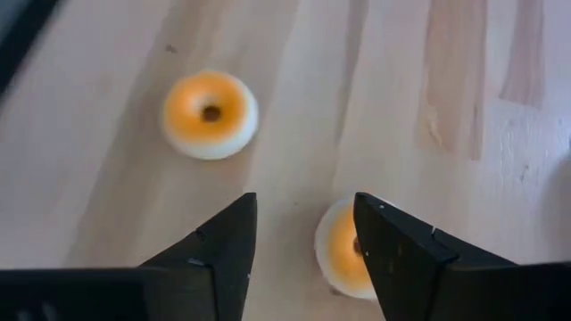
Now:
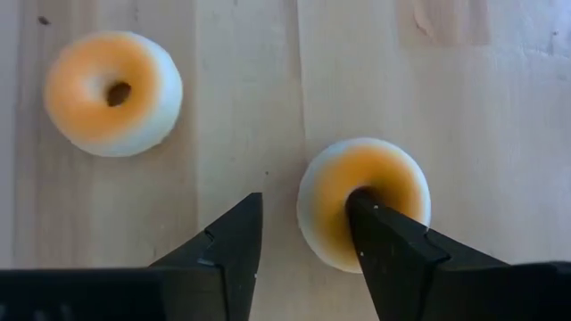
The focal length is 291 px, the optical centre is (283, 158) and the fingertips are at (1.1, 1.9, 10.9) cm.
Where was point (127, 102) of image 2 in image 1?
[218, 121]
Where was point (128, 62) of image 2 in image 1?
[228, 96]
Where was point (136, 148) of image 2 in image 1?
[212, 156]
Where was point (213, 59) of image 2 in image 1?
[282, 110]
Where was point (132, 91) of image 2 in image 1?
[222, 116]
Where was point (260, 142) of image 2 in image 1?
[297, 180]
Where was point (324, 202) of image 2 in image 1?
[339, 238]
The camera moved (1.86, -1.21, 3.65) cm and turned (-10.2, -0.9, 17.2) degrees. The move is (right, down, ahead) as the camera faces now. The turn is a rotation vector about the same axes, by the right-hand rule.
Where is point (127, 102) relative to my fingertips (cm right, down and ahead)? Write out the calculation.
In image 1: (218, 121)
Lens distortion: small
Without the rotation = (218, 121) rotated by (10.2, 0.9, -17.2) degrees = (205, 89)
Shift in x = 205 - 127 = 78 px
Pixels from centre = 205 - 283 = -78 px
Depth = (focal length · move right - pixels from centre · move ahead) / shift = (291 · 1.86 - (-78) · 3.65) / 78 = (541.26 - (-284.7)) / 78 = 825.96 / 78 = 10.6 cm
Right of the camera = (x - centre x) · depth / focal length = (127 - 283) · 10.6 / 291 = -5.7 cm
Down from the camera = (y - centre y) · depth / focal length = (102 - 158) · 10.6 / 291 = -2.0 cm
Offset = (right, down, depth) - fingertips = (-5.7, -2.0, 10.6) - (1.1, 1.9, 10.9) = (-6.8, -3.9, -0.3) cm
Between the fingers? no
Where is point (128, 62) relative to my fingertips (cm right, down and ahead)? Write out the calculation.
In image 1: (228, 96)
Lens distortion: small
Without the rotation = (228, 96) rotated by (10.2, 0.9, -17.2) degrees = (205, 60)
Shift in x = 205 - 128 = 77 px
Pixels from centre = 205 - 283 = -78 px
Depth = (focal length · move right - pixels from centre · move ahead) / shift = (291 · 1.86 - (-78) · 3.65) / 77 = (541.26 - (-284.7)) / 77 = 825.96 / 77 = 10.7 cm
Right of the camera = (x - centre x) · depth / focal length = (128 - 283) · 10.7 / 291 = -5.7 cm
Down from the camera = (y - centre y) · depth / focal length = (62 - 158) · 10.7 / 291 = -3.5 cm
Offset = (right, down, depth) - fingertips = (-5.7, -3.5, 10.7) - (1.1, 1.9, 10.9) = (-6.8, -5.4, -0.2) cm
Between the fingers? no
